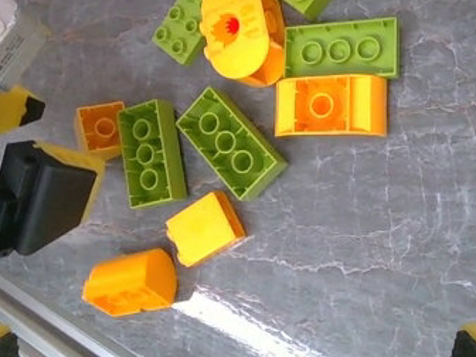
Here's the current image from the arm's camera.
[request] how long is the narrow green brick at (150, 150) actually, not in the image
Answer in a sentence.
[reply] The longest measurement of the narrow green brick at (150, 150) is around 6.4 cm.
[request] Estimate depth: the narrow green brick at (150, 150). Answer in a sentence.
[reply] From where the picture was taken, the narrow green brick at (150, 150) is about 35.3 cm away.
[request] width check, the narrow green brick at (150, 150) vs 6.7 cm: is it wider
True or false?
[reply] false
